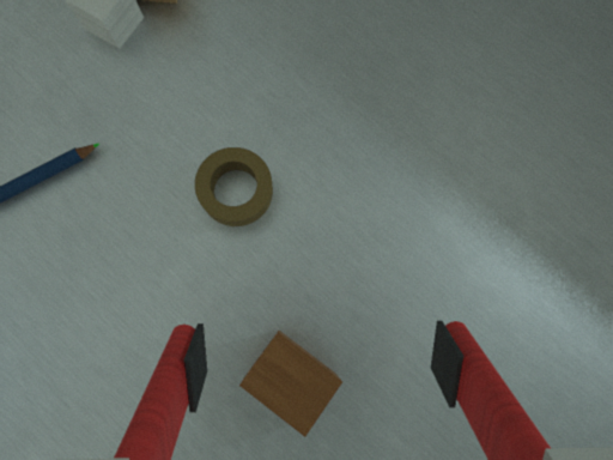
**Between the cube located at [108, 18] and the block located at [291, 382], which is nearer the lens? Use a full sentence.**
Measured from the camera, the closer of the block located at [291, 382] and the cube located at [108, 18] is the block.

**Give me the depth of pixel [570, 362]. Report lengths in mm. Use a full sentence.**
The distance from the camera to pixel [570, 362] comes out to 295 millimeters.

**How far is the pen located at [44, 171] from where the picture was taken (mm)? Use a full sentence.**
The pen located at [44, 171] lies at roughly 291 millimeters from the camera.

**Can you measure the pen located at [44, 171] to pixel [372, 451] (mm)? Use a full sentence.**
The Euclidean distance from the pen located at [44, 171] to pixel [372, 451] measures 293 millimeters.

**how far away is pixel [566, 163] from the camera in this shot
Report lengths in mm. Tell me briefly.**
Along the camera's viewing axis, pixel [566, 163] is 324 millimeters out.

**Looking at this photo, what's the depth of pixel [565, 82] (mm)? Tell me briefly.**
The depth of pixel [565, 82] is 337 millimeters.

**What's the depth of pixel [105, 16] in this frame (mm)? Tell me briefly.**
Measured from the camera, pixel [105, 16] is 292 millimeters away.

